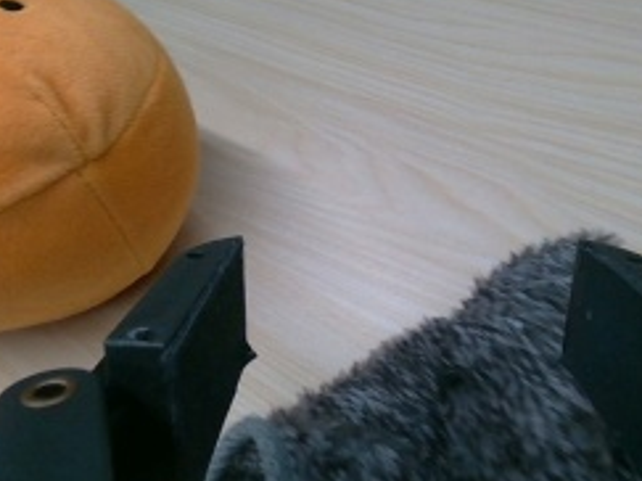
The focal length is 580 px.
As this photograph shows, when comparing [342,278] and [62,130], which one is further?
[342,278]

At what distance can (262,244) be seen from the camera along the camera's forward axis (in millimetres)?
217

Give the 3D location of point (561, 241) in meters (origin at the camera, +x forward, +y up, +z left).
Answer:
(0.194, 0.000, -0.083)

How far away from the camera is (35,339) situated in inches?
7.96

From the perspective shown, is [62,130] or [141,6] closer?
[62,130]

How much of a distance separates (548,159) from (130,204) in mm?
158

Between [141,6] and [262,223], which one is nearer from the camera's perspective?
[262,223]

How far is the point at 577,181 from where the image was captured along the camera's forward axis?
0.705 feet

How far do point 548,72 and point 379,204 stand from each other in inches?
4.56

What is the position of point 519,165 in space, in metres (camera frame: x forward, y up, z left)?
(0.226, 0.030, -0.079)

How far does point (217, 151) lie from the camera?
26.0 centimetres

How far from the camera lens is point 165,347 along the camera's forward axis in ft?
0.219

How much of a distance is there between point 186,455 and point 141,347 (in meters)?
0.016

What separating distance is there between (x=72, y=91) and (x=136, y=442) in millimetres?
113

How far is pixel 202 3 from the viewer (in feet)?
1.212

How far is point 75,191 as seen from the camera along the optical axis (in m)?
0.157

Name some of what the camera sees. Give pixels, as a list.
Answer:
- cloth [453, 434]

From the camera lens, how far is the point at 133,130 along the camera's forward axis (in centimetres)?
16.3
